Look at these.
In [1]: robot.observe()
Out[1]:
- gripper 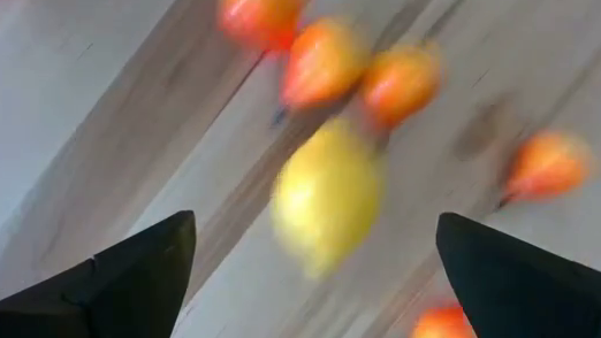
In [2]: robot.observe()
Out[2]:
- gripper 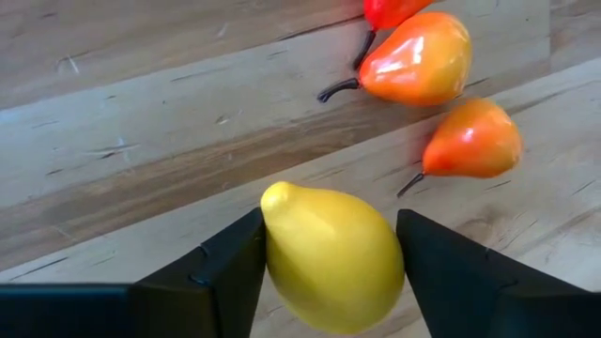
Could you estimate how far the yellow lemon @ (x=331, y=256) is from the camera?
Approximately 0.083 metres
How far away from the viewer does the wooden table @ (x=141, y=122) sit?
Approximately 0.096 metres
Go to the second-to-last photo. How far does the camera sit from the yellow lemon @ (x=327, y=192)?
Approximately 0.145 metres
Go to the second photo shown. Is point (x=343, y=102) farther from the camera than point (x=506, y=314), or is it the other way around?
Point (x=343, y=102)
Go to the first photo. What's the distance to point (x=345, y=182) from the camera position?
Approximately 0.146 metres
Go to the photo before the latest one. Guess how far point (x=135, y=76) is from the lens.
Approximately 0.155 metres
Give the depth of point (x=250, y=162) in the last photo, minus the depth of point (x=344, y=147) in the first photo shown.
-0.040 metres
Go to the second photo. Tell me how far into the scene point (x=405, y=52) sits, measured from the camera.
Approximately 0.098 metres
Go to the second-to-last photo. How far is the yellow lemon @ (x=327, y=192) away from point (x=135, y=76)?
Approximately 0.095 metres
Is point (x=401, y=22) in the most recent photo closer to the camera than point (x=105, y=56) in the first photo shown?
Yes
